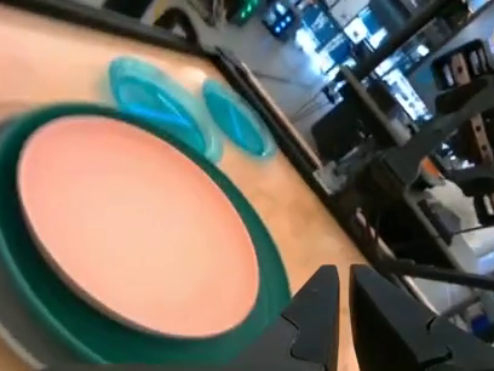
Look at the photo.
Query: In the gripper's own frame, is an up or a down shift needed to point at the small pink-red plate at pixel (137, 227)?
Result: Down
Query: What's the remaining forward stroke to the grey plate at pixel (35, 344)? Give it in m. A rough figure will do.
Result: Approximately 0.07 m
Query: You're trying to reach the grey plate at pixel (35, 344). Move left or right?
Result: Left
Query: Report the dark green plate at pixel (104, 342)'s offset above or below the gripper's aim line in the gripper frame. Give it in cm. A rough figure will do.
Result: 9 cm down
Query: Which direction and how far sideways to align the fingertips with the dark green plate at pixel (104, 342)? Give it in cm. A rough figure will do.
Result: 12 cm left
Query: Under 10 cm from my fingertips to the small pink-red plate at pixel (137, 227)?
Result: Nope
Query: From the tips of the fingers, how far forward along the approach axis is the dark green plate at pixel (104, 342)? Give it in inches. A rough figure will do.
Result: Approximately 3 in
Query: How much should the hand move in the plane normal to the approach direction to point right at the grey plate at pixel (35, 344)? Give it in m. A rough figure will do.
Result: 0.15 m left, 0.08 m down
